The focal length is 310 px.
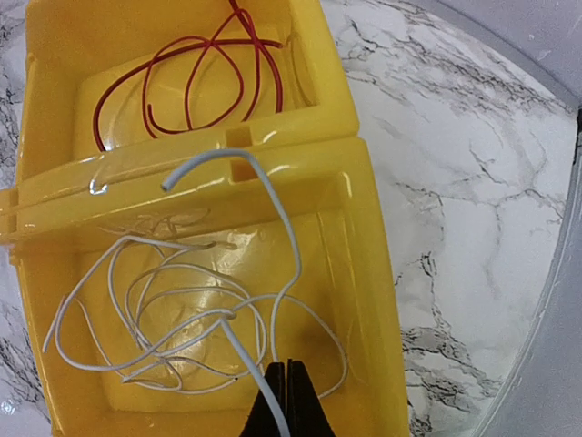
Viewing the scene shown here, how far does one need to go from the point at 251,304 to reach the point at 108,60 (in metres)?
0.17

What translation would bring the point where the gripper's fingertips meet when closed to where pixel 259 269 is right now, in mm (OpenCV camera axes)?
(-13, -25, 63)

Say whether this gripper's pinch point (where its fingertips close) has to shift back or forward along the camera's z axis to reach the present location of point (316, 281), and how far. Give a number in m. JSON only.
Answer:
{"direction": "forward", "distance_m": 0.061}

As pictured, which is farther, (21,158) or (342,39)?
(342,39)

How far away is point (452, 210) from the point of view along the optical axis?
0.16 metres

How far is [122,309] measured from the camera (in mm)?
155

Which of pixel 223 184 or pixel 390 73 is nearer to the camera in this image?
pixel 223 184

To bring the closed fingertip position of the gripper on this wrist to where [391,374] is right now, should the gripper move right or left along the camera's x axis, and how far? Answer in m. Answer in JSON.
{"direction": "right", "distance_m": 0.029}

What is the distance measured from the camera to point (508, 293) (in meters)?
0.15

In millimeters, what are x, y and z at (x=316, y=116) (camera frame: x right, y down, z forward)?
(9, -28, 85)

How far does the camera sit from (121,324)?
154 millimetres

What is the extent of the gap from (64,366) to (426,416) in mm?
204

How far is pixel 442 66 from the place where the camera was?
170 millimetres

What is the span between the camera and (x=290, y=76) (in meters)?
0.15

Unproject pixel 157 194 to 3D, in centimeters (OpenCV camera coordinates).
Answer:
(-3.5, -0.6, 8.2)

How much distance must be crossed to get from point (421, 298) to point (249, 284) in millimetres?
92

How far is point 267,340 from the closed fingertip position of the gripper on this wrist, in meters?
0.06

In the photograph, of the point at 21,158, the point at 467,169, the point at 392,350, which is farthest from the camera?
the point at 467,169

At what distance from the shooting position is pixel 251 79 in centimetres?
16.3

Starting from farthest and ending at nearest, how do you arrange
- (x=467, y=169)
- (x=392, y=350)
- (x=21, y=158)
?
(x=467, y=169) → (x=21, y=158) → (x=392, y=350)

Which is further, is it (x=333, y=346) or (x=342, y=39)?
(x=342, y=39)

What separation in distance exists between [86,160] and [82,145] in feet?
0.35

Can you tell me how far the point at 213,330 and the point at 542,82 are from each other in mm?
294

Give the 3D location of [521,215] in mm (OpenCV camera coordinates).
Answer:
(148, 0, 157)

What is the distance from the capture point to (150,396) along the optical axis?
14.9 cm

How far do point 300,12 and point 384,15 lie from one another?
12.7 cm

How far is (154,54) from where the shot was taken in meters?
0.17
